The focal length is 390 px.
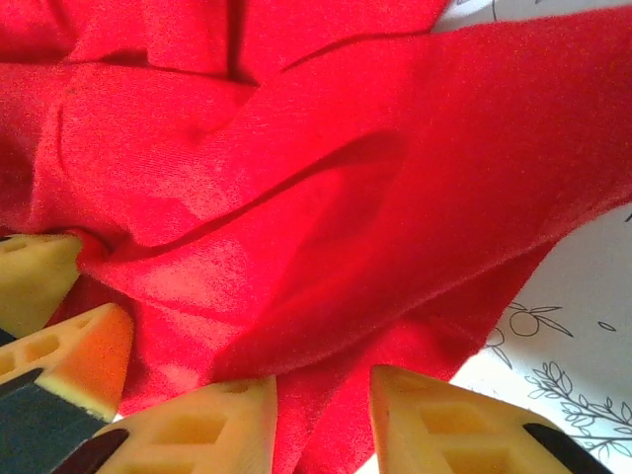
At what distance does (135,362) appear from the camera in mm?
152

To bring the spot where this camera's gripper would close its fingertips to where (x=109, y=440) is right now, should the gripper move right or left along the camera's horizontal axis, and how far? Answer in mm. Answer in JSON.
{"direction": "left", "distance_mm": 35}

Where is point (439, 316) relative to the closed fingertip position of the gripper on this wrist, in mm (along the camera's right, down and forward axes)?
(32, -14, 11)

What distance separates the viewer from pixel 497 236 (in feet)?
0.29

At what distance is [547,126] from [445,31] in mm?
36

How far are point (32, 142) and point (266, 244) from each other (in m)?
0.13

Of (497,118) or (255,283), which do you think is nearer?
(497,118)

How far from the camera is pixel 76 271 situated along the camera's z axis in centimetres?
18.1

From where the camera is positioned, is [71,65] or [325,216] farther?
[71,65]

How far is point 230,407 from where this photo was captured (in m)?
0.07

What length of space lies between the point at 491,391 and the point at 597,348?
29mm

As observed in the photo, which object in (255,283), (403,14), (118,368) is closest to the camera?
(403,14)

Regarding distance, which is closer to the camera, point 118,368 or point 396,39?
point 396,39

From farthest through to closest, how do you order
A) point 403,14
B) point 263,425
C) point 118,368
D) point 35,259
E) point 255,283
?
point 35,259
point 118,368
point 255,283
point 403,14
point 263,425

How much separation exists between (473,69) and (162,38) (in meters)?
0.10

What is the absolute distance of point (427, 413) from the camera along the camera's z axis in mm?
71

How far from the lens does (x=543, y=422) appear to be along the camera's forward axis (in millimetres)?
64

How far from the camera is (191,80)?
124 millimetres

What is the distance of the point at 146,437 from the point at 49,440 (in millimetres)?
90

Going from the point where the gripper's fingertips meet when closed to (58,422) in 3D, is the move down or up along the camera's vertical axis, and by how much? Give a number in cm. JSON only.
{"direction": "down", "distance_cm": 2.3}

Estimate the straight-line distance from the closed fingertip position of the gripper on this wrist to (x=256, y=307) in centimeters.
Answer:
3.5

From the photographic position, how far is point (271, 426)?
86 millimetres

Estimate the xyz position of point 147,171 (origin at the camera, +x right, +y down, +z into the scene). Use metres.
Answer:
(-0.057, -0.022, 0.128)

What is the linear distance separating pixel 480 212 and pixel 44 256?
18.7 cm

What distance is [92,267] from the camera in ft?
0.53

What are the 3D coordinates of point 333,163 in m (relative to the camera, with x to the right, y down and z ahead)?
(0.004, -0.021, 0.109)

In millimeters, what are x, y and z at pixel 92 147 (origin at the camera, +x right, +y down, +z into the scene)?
(-81, -32, 137)
